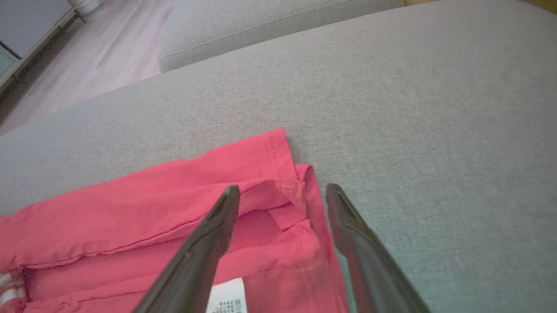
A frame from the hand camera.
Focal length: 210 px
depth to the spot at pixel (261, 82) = 24.5 centimeters
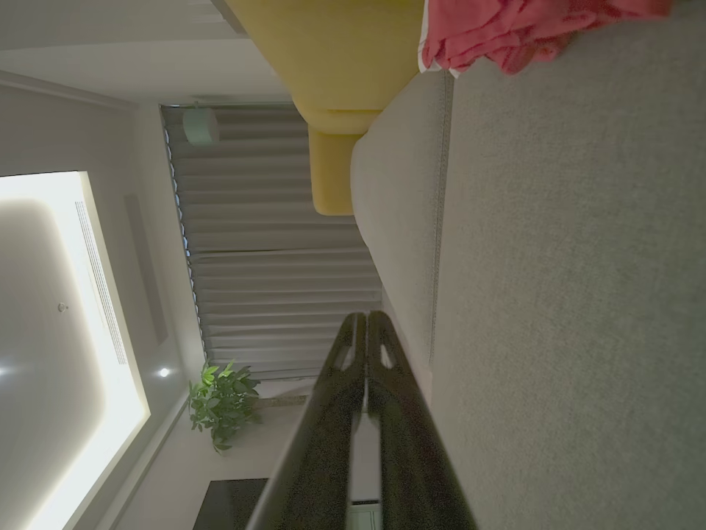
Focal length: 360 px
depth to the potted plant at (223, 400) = 347.7 centimeters
